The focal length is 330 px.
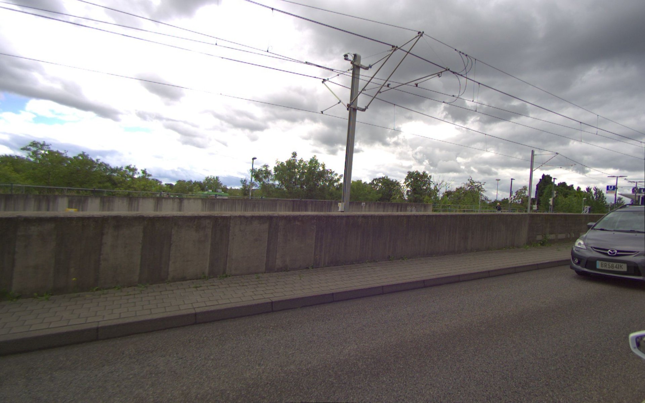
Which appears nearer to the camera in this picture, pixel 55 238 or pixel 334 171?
pixel 55 238

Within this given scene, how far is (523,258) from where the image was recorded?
8368 mm

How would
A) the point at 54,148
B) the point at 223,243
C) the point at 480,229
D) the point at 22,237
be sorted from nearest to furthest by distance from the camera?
the point at 22,237 → the point at 223,243 → the point at 480,229 → the point at 54,148

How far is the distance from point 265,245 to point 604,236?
744cm

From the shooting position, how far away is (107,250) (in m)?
4.69

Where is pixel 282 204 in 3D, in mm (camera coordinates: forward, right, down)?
(18290, -2382, 26)

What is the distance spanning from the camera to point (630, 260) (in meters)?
6.83

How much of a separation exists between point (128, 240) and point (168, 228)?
0.55 meters

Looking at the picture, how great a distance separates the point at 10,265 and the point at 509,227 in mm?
11517

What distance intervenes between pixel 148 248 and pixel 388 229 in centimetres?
484

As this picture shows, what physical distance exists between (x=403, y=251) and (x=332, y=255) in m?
2.05

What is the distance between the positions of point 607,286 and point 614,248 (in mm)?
1304

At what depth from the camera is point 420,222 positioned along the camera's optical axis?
321 inches

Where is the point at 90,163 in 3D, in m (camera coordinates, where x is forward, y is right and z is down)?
(33.62, -23.82, -3.94)

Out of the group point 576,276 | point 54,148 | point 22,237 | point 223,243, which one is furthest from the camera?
point 54,148

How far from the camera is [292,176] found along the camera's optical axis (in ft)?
93.8

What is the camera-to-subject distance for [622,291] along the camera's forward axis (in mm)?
6030

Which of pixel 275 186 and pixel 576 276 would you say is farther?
pixel 275 186

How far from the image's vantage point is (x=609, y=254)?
23.3ft

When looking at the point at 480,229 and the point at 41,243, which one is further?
the point at 480,229

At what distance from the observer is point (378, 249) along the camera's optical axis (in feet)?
24.5

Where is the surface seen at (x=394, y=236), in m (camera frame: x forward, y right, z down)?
(7.70, 1.62, 0.74)

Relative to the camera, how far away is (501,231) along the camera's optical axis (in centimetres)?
1013
